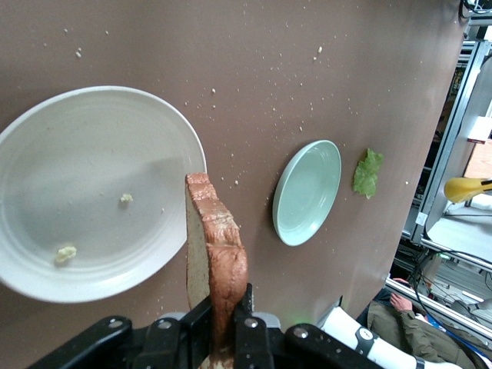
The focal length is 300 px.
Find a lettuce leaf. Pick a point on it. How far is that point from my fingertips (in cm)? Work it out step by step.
Where the fingertips would meet: at (230, 300), depth ≈ 16.4 cm
Lettuce leaf: at (368, 173), depth ≈ 76.4 cm
Forward = object depth − fingertip depth = 76.4 − 16.4 = 60.0 cm
Right of the fingertips ≈ 31.9 cm
Down from the fingertips ≈ -10.0 cm
Distance = √(forward² + right² + down²) = √(60.0² + 31.9² + (-10.0)²) = 68.7 cm
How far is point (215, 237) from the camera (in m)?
0.143
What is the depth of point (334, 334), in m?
0.881
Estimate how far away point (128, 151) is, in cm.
27.8
